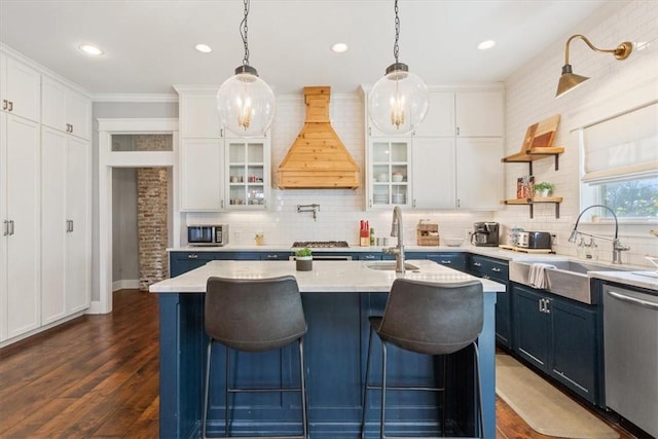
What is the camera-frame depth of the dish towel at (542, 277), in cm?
251.2
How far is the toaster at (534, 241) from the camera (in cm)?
325.0
